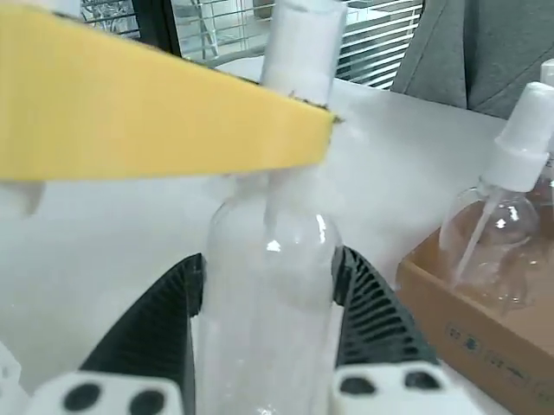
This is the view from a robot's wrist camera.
Input: Say whether point 157,323 is located less than 55 mm from the camera that shot this. Return a boolean.
Output: false
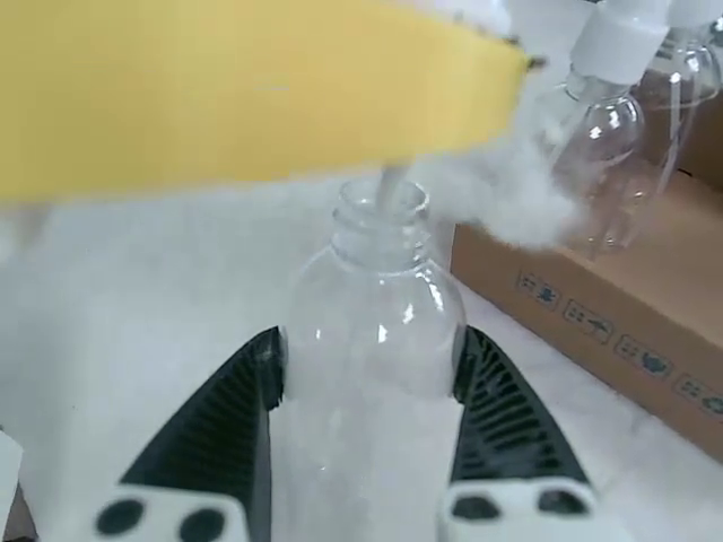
Input: Say whether point 111,227 is located less than 440 mm from the camera that shot this. Return a boolean.
Output: true
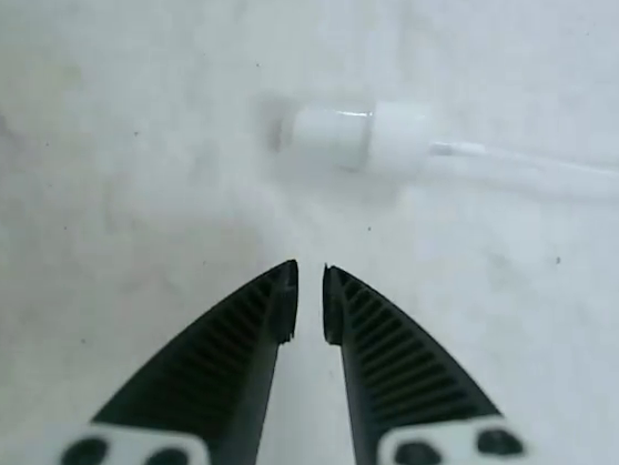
Input: Say whether point 272,418 is located less than 400 mm from the camera that shot this. Return a boolean.
Output: true
